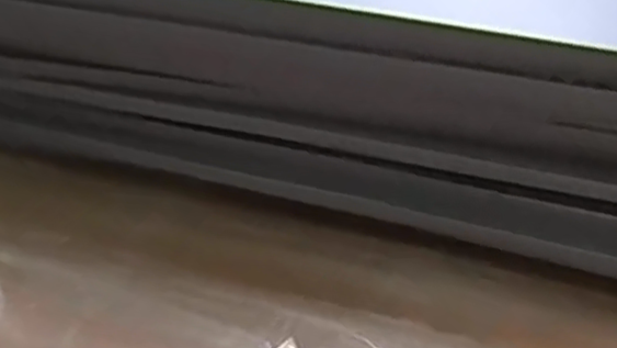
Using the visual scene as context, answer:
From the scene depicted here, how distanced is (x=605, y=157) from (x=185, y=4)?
0.266m

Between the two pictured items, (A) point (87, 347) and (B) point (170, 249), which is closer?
(A) point (87, 347)

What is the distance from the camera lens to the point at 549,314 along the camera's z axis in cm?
46.3

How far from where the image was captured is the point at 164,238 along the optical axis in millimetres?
515

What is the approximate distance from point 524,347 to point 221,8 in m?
0.265

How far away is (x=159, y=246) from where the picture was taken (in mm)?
509

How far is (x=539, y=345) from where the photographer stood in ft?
1.469

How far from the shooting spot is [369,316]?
18.15 inches

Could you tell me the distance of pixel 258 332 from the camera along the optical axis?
461 millimetres

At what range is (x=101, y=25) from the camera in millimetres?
486

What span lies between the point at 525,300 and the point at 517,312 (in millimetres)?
12

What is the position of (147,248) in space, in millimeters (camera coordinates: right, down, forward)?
(-103, 48, 506)

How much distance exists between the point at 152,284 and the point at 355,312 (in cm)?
12.6

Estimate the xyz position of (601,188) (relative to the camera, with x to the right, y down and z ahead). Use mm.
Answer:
(180, 9, 476)

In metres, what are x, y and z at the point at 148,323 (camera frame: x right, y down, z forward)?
(-0.094, 0.088, 0.462)

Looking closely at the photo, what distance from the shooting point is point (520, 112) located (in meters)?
0.474

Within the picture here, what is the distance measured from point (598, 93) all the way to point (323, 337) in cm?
21.5

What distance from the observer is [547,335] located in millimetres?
453

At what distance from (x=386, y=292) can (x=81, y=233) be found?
20.5 centimetres
